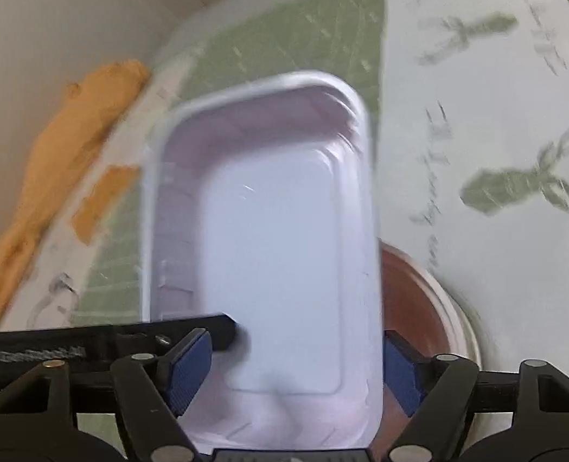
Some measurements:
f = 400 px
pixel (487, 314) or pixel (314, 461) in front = pixel (314, 461)
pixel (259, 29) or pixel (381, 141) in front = pixel (381, 141)
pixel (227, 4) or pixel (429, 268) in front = pixel (429, 268)
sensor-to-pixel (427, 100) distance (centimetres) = 44.3
